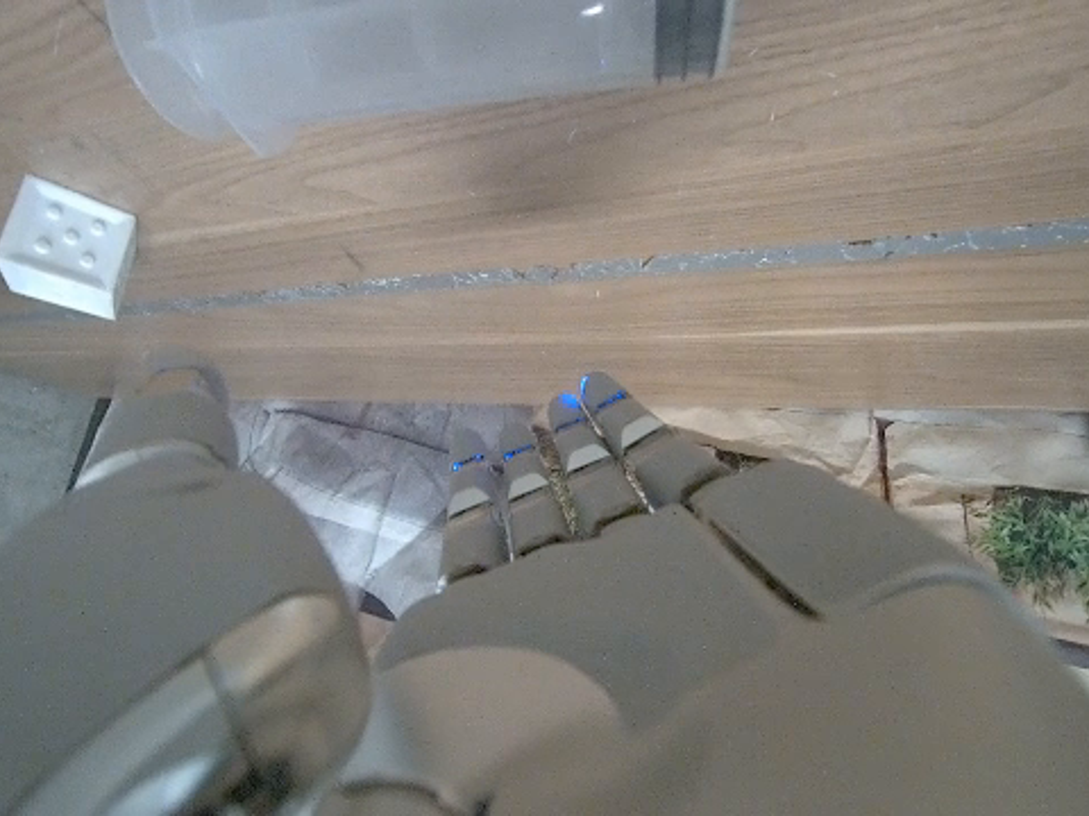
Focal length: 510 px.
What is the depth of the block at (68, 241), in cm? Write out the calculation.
Actual size ≈ 6.6 cm
Endpoints: (49, 301), (84, 196)
Size in pixels = √((84 − 49)² + (301 − 196)²) = 111 px
Distance = focal length × actual size ÷ size in pixels = 510 × 6.6 ÷ 111 = 30.3 cm
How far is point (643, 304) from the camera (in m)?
0.358
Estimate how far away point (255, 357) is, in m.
0.563
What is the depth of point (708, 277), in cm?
31.6
